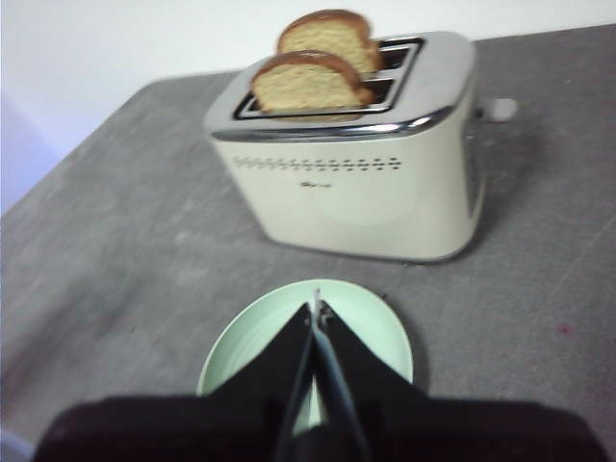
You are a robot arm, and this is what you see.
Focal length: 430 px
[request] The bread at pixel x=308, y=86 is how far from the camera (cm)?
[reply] 36.8 centimetres
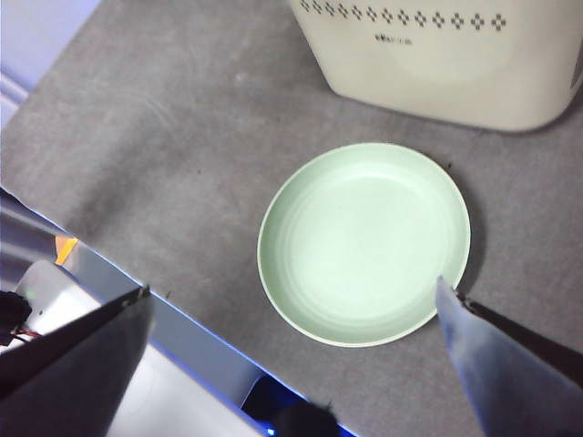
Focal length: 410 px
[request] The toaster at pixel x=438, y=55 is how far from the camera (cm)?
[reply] 31.9 centimetres
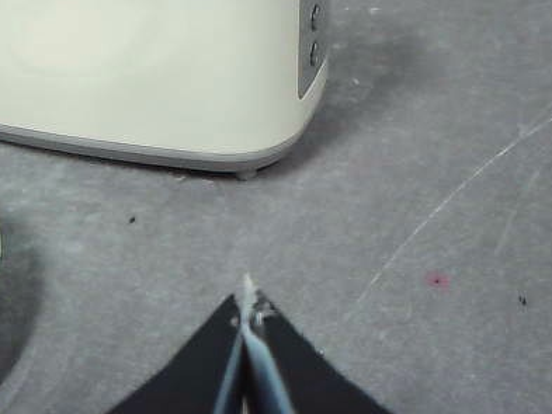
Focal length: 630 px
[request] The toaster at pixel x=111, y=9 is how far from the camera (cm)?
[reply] 30.2 centimetres
